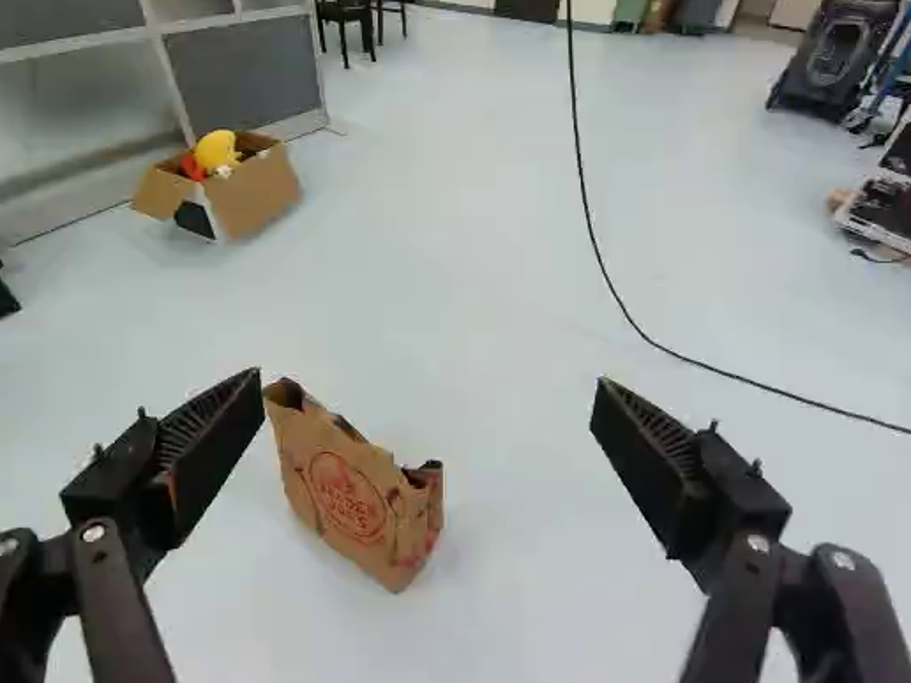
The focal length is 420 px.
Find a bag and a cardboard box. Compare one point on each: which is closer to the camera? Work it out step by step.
Bag: pixel (373, 510), depth ≈ 80.1 cm
Cardboard box: pixel (237, 203), depth ≈ 179.6 cm
Depths: 80.1 < 179.6
Closer: bag
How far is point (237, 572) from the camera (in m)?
0.903
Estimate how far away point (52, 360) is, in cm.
135.3
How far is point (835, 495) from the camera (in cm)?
100.1
